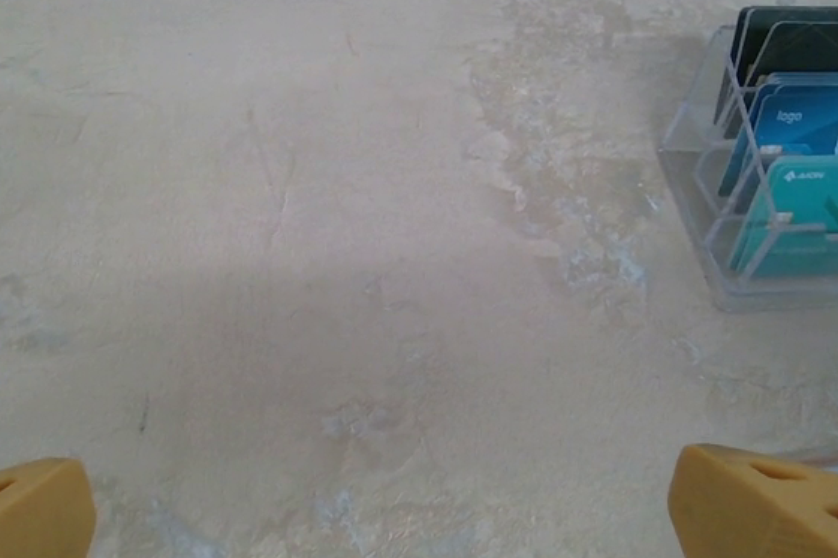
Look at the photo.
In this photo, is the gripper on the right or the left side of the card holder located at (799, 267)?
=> left
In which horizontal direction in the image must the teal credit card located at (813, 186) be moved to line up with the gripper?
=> left
